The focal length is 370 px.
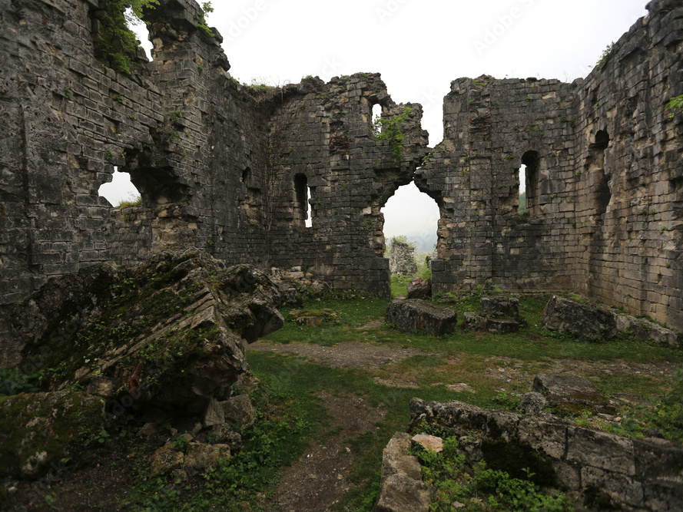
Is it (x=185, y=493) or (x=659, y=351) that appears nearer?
(x=185, y=493)

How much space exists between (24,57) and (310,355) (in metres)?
7.07

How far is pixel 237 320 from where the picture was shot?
180 inches

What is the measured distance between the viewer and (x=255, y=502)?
341 cm

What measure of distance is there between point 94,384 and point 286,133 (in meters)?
12.5

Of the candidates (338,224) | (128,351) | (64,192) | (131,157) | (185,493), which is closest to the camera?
(185,493)

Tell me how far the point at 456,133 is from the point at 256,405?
38.0 feet

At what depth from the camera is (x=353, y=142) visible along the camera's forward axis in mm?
14053

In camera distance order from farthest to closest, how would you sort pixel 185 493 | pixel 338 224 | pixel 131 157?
pixel 338 224, pixel 131 157, pixel 185 493

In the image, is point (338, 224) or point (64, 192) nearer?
point (64, 192)

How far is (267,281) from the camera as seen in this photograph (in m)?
5.45

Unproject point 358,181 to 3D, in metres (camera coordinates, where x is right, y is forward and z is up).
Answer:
(0.64, 13.98, 2.82)

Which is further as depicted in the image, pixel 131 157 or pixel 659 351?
pixel 131 157

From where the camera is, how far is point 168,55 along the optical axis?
10344 mm

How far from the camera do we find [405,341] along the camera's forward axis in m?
8.75

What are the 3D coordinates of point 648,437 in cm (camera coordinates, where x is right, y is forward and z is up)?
(248, 299, -147)

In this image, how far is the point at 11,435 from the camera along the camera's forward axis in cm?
315

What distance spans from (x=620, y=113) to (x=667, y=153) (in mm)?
2190

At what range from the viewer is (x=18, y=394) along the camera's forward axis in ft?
11.6

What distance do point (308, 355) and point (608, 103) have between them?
10567mm

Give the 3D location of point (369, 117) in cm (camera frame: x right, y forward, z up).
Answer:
(106, 1416, 529)

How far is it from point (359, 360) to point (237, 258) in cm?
670

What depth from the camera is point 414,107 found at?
13.6m
